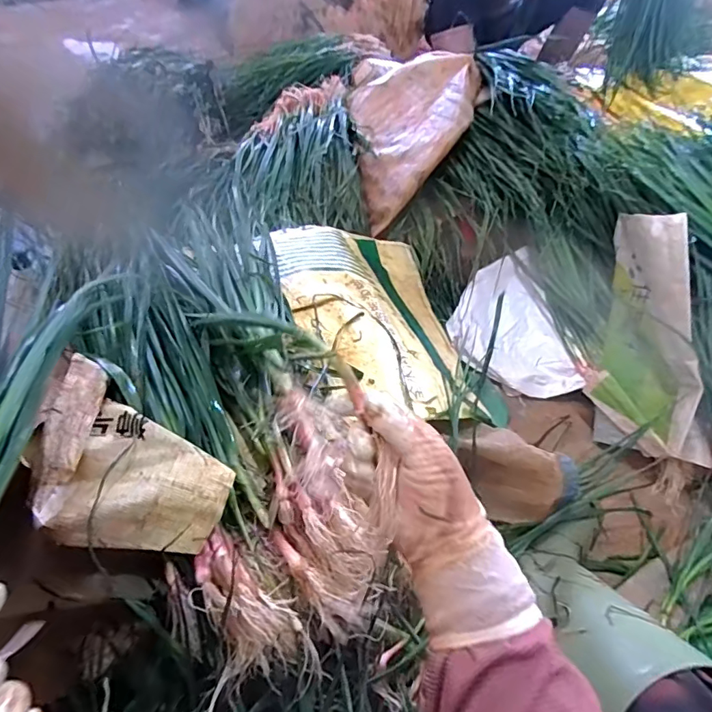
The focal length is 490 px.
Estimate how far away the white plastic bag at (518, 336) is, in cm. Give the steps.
Endpoints: (485, 266), (543, 399)
True size ≈ 27.8 cm
Size in the image = √((543 − 485)² + (399 − 266)²) = 145 px
Depth = focal length × true size / size in the image = 490 × 27.8 / 145 = 93.9 cm
